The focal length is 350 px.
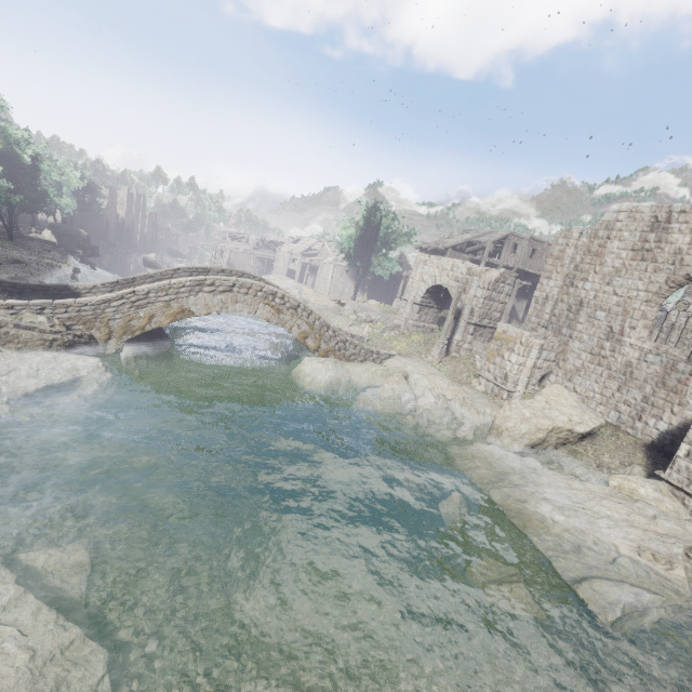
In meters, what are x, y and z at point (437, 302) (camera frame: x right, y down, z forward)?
(7.44, -3.56, 28.16)

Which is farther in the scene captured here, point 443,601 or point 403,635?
point 443,601

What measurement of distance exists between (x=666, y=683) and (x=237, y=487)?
10388 millimetres

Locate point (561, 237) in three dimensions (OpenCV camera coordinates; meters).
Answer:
(11.48, -5.79, 18.42)

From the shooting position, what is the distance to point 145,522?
8320mm

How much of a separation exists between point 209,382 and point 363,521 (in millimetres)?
10394

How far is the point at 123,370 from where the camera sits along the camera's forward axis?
14.6 meters

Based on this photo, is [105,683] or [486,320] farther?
[486,320]

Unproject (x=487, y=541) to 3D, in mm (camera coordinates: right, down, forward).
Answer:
(3951, 5464, 9688)

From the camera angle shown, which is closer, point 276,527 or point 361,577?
point 361,577

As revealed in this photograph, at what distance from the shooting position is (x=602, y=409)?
16172mm

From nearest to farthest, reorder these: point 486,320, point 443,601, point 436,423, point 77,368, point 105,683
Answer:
1. point 105,683
2. point 443,601
3. point 77,368
4. point 436,423
5. point 486,320

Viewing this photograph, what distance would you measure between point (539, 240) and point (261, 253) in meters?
55.9

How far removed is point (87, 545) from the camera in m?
7.17

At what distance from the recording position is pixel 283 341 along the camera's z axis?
944 inches

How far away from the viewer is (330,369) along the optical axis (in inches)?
730

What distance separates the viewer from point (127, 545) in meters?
7.66

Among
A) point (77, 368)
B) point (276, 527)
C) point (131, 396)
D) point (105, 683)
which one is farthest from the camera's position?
point (131, 396)

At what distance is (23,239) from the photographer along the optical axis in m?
40.4

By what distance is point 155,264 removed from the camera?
163ft

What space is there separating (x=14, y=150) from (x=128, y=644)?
147 ft

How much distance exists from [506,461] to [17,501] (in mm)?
14268

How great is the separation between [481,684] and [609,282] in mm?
17036
